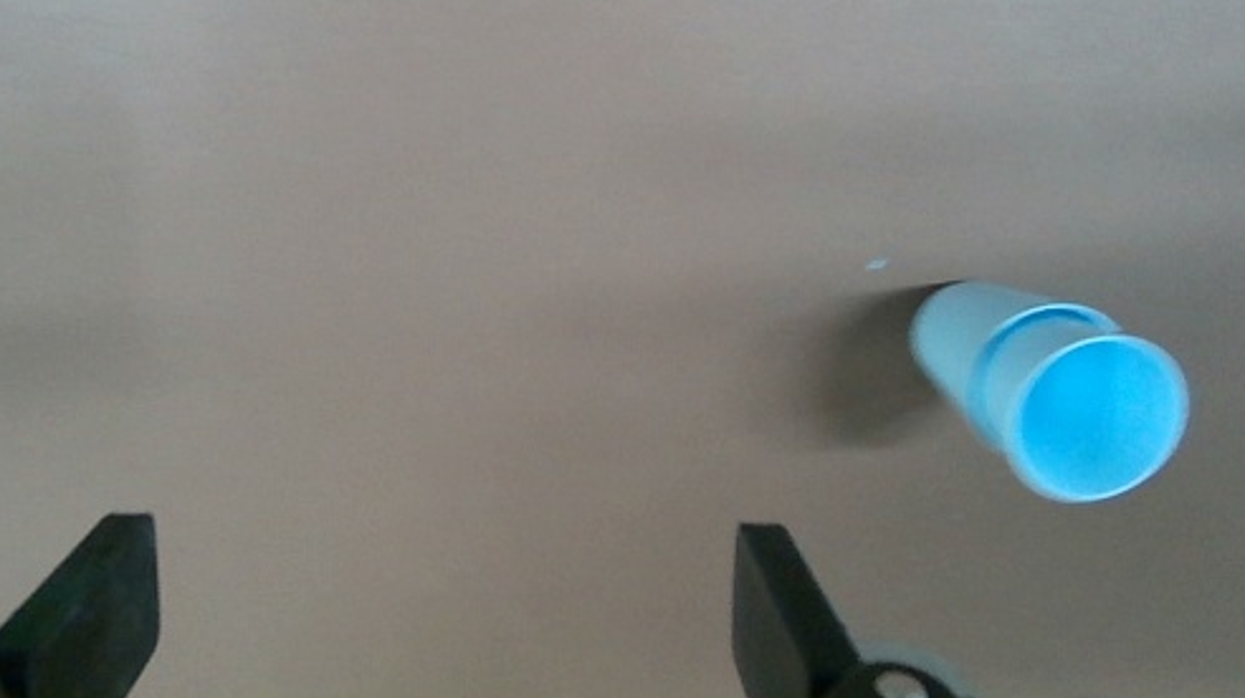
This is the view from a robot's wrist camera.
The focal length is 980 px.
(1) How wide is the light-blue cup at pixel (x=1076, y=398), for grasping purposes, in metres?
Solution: around 0.073 metres
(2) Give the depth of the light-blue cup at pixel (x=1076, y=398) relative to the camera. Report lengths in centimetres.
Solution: around 45.7 centimetres
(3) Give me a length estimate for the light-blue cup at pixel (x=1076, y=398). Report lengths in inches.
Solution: around 4.8 inches
